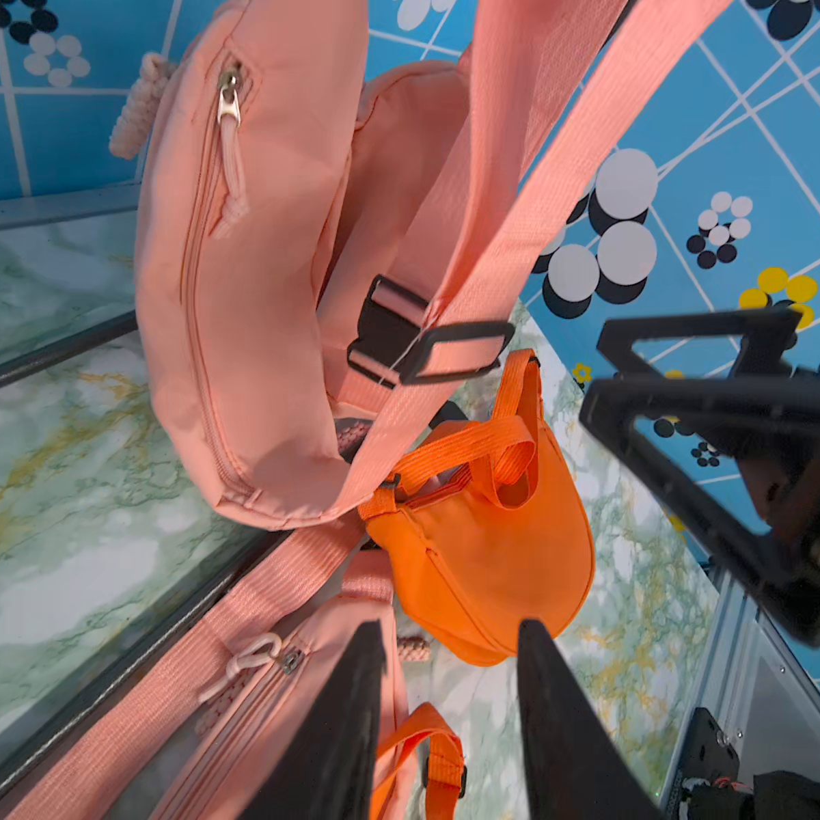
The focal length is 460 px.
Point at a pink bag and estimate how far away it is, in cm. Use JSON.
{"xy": [271, 223], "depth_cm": 25.7}
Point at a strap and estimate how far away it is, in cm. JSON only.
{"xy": [421, 727], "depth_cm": 30.2}
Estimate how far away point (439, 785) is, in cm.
33.9
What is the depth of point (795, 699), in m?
0.641
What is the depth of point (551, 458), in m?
0.522
